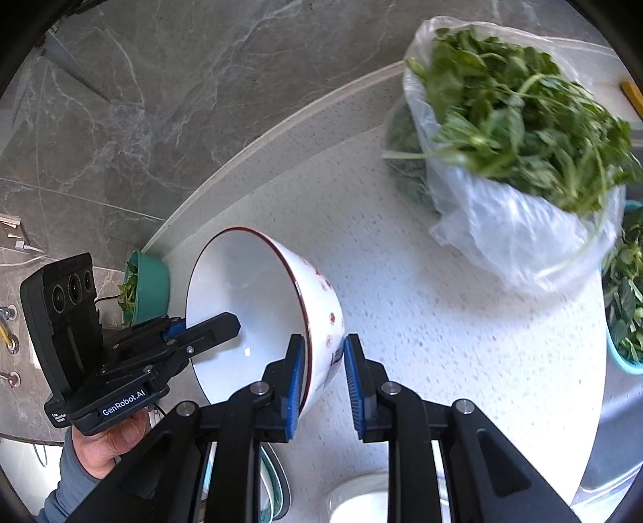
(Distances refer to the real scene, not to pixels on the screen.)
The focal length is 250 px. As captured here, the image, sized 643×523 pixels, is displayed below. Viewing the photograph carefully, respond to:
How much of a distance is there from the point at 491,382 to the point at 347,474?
0.507ft

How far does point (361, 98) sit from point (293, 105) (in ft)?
0.22

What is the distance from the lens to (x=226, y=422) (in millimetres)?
60

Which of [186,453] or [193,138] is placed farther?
[193,138]

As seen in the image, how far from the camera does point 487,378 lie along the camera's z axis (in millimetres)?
137

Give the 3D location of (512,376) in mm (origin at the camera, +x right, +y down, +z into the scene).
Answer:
(137, 70, 125)

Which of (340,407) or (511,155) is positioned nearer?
(511,155)

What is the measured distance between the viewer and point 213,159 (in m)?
0.26

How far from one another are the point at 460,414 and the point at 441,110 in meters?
0.14

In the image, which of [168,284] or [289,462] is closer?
[289,462]

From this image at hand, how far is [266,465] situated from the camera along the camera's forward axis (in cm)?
20.9

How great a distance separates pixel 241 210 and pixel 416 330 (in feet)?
0.92

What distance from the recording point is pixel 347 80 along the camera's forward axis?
0.17 meters

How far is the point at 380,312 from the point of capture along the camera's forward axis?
19.5 cm

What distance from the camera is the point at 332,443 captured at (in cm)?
19.6

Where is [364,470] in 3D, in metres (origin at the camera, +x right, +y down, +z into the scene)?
(0.038, 0.173, 0.169)

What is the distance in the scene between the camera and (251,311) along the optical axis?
7.37 inches
